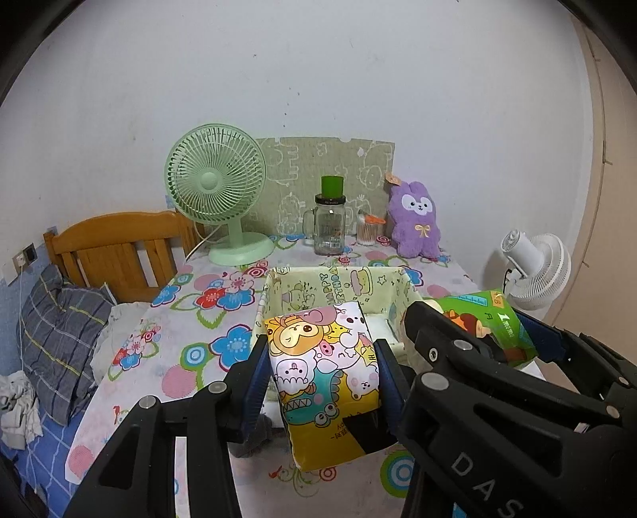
### Distance between the spot at pixel (209, 155) and the spot at pixel (141, 271) please
Give it in centimeters.
61

### Find the real distance, not the image one, between the spot at pixel (232, 402) and the spot at pixel (330, 483). Give it in centimeters.
20

### By what amount is the spot at pixel (141, 271) deeper than the spot at pixel (256, 273) (centimeters)?
21

